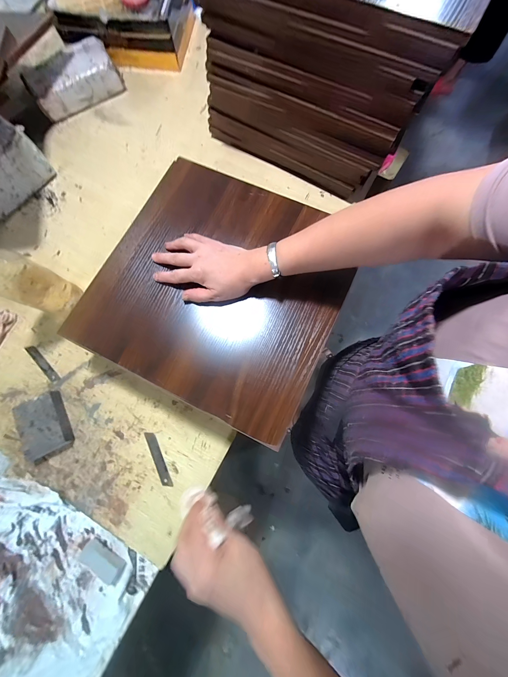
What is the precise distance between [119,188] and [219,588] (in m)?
0.754

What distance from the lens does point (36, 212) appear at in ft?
1.823

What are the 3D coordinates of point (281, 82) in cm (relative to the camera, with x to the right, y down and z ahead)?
(4.8, -44.3, 41.4)

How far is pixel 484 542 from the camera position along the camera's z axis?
0.487 ft

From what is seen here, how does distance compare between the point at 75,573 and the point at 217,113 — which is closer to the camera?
the point at 75,573

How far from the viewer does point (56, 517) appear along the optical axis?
0.415 meters

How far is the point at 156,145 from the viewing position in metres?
0.592

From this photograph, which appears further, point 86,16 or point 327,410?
point 86,16

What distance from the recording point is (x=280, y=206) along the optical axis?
0.411m

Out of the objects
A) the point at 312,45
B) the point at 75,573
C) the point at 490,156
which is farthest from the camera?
the point at 490,156

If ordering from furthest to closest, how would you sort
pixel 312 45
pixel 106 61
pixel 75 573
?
pixel 106 61, pixel 75 573, pixel 312 45

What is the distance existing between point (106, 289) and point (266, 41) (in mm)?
472

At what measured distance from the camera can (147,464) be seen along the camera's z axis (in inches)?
16.56

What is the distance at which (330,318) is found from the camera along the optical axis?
1.193 feet

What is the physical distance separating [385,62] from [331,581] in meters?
1.865

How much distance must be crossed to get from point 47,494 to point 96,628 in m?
0.218

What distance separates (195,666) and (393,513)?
1777 mm

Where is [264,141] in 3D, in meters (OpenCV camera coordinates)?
(0.023, -0.440, 0.533)

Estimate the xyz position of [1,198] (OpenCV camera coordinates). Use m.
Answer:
(-0.551, -0.306, 0.520)

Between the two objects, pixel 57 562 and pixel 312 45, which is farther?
pixel 57 562

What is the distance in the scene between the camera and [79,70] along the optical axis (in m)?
0.593

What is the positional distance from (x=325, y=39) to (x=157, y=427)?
658mm

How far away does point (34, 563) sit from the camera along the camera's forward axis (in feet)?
1.296
